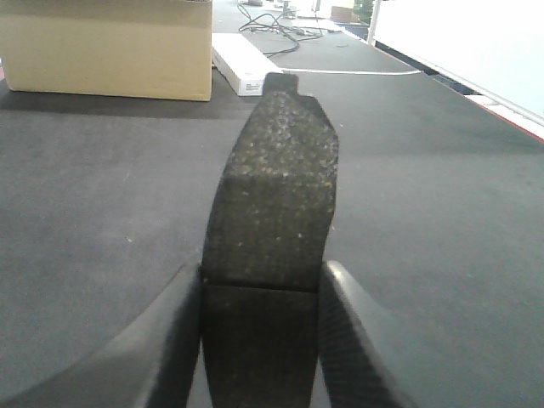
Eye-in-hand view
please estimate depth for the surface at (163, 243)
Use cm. 52.9 centimetres
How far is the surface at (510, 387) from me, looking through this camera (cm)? 39.0 centimetres
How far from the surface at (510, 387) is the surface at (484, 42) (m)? 1.107 metres
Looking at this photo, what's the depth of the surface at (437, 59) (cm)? 145.4 centimetres
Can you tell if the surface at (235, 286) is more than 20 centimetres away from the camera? No
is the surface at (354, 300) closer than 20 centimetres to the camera Yes
